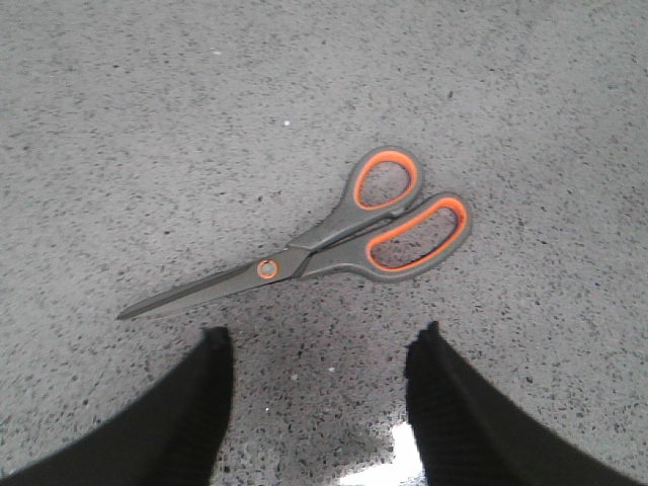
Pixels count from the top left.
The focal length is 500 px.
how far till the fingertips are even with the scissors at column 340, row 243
158 mm
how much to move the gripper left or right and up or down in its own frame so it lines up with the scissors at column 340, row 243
right 11 mm, down 36 mm
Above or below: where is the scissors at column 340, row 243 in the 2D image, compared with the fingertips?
above
